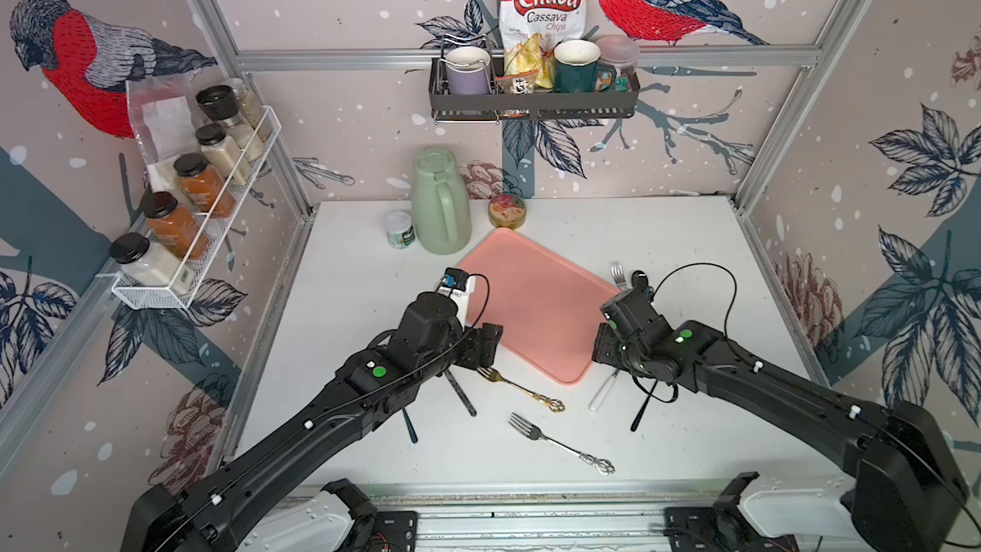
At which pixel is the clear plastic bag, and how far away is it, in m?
(164, 108), 0.708 m
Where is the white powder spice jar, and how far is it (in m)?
(146, 262), 0.613 m
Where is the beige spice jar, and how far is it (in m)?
(219, 149), 0.770 m
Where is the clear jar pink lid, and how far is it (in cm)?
(619, 56), 85.8 cm
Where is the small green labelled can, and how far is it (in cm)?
(400, 232), 110.7 cm
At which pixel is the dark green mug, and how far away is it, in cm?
(577, 66), 80.7 cm
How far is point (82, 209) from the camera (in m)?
0.62
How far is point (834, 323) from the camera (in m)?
0.95
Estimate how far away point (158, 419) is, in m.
0.78
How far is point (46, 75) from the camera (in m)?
0.58
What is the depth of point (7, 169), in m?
0.54
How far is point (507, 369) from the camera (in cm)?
94.1
